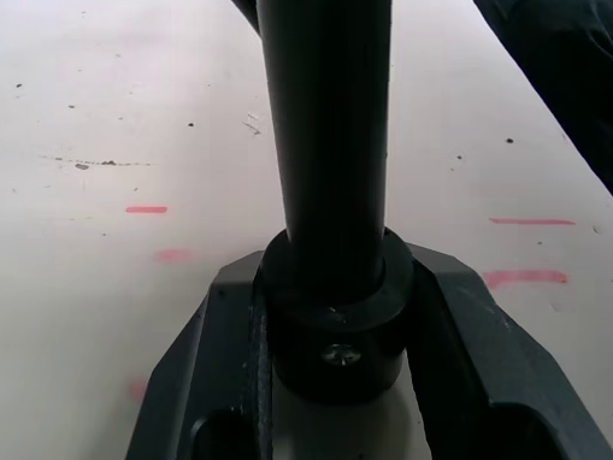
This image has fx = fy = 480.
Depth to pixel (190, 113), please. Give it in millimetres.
171
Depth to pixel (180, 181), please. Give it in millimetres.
142
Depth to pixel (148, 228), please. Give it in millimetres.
127
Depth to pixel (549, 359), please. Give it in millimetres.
65
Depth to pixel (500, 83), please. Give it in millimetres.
199
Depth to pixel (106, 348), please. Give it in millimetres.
100
